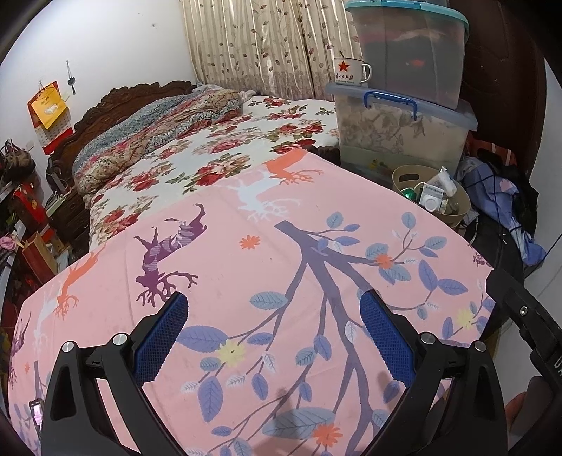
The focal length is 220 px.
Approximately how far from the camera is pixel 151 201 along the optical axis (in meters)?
0.654

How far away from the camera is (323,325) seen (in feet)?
0.741

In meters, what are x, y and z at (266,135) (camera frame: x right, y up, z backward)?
(-0.042, 0.461, -0.913)

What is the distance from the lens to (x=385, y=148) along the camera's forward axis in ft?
1.774

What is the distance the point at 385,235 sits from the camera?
1.016 feet

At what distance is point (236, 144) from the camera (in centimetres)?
90.9

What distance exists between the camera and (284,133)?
902mm

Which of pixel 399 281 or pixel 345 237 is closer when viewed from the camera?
pixel 399 281

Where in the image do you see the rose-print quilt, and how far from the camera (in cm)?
(217, 148), 92.4 cm

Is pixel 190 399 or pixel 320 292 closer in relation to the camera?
pixel 190 399

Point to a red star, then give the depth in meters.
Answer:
(344, 66), 0.456 meters

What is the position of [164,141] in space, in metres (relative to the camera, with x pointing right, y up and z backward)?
(-0.731, 0.621, -1.187)

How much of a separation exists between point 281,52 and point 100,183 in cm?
146.8

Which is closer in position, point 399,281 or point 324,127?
point 399,281

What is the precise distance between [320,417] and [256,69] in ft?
6.241

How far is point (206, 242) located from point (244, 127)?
0.987m

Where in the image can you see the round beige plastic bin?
(462,206)

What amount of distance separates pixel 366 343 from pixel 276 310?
0.114m

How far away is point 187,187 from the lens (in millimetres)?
672

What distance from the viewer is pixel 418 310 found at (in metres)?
0.214
